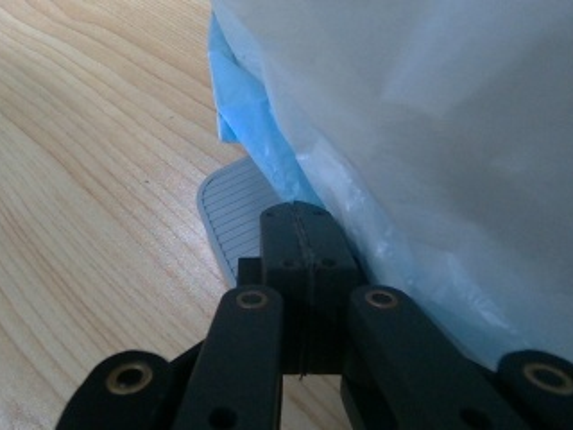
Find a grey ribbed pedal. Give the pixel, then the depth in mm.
<226, 210>, 120 mm
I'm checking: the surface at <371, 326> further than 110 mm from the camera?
no
